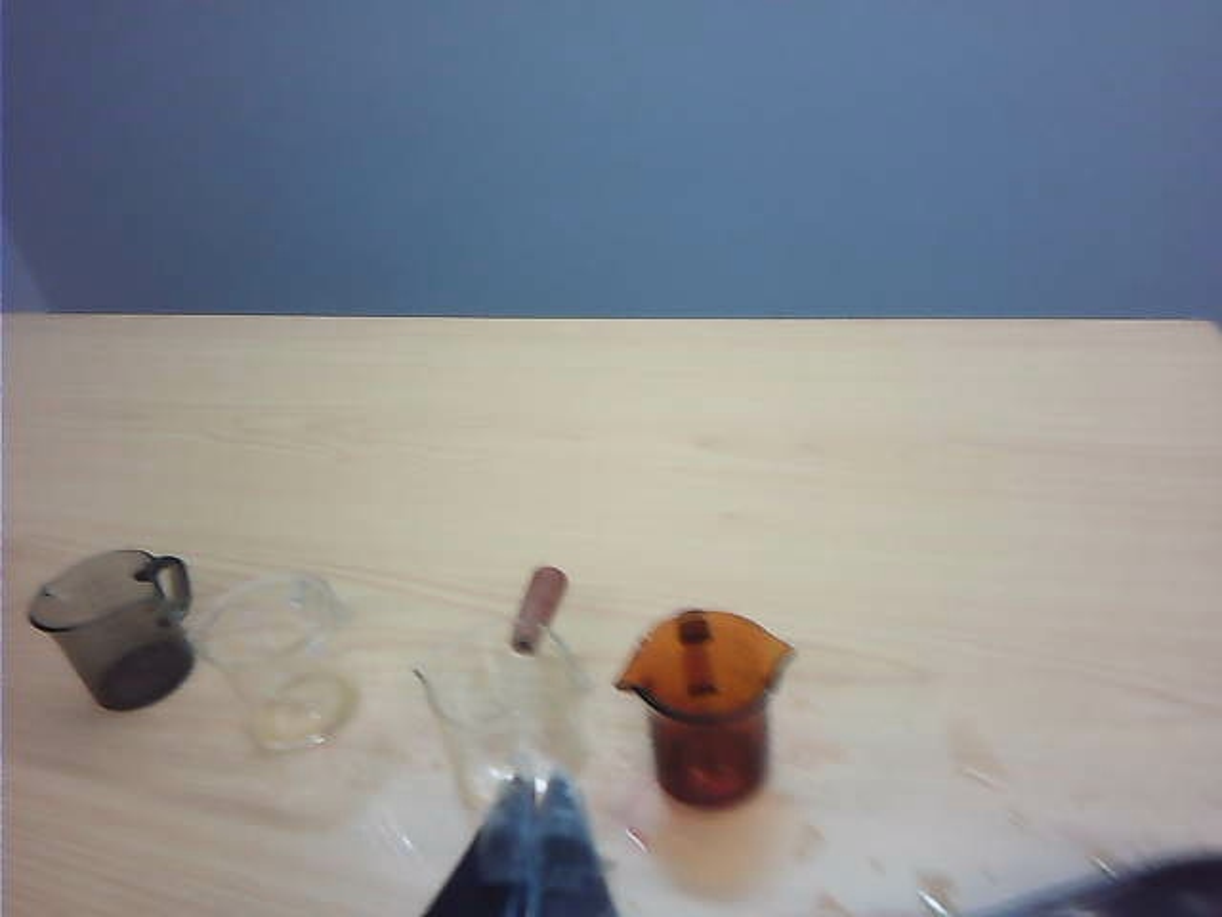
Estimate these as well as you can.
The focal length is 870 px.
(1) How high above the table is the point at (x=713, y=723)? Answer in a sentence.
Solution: Its height is 5.7 cm.
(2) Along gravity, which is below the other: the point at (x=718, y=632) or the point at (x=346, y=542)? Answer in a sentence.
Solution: It's the point at (x=346, y=542).
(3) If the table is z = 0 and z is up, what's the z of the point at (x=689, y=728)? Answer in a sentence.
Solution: Its height is 5.2 cm.
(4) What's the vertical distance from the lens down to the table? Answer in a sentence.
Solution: The camera is at 32.2 cm.
